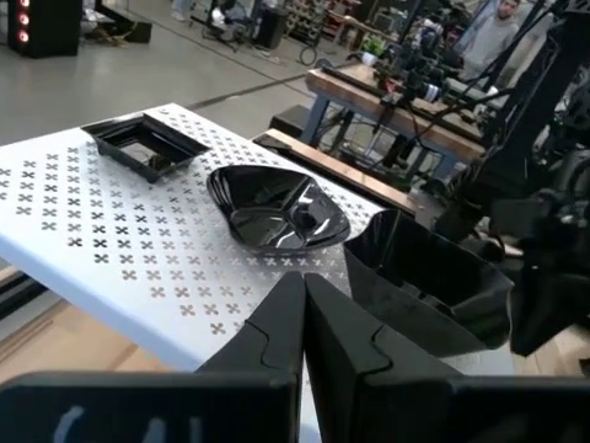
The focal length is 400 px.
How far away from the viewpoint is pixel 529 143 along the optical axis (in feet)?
1.94

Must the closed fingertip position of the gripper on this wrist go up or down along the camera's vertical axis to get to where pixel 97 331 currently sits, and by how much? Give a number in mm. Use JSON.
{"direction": "down", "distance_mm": 80}

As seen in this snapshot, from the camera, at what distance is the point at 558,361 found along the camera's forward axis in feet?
1.81

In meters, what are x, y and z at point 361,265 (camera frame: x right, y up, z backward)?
(0.035, -0.023, -0.214)

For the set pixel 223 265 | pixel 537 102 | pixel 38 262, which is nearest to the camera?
pixel 38 262

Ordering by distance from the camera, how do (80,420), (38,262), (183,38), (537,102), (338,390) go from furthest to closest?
(183,38), (537,102), (38,262), (338,390), (80,420)

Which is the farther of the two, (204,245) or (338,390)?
(204,245)

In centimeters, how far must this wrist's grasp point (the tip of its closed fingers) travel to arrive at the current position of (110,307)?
11.0

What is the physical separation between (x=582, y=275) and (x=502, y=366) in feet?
0.50

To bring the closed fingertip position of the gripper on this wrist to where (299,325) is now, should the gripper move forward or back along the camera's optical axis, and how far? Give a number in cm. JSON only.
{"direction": "back", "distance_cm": 3.6}

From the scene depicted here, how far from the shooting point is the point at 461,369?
21.9cm

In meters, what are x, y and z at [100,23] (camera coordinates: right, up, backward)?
(-1.832, 1.854, -3.621)

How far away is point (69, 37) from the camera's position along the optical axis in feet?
10.06

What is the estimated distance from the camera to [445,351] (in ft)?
0.68

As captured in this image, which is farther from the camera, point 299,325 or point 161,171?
point 161,171

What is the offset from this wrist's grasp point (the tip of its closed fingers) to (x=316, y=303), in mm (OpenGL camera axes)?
(1, 2, 24)

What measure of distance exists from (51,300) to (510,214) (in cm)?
43.3

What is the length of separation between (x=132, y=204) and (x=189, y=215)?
35 millimetres

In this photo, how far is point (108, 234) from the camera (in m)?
0.21

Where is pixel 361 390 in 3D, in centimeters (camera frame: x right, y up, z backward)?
(1.0, -2.6, -6.1)

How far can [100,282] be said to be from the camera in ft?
0.59

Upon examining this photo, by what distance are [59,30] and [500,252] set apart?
141.33 inches

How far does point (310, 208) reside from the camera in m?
0.26

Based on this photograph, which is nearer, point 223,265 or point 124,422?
point 124,422

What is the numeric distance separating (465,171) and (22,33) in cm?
337.5

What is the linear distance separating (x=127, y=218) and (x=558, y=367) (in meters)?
0.58

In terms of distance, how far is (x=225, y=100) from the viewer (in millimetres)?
3545
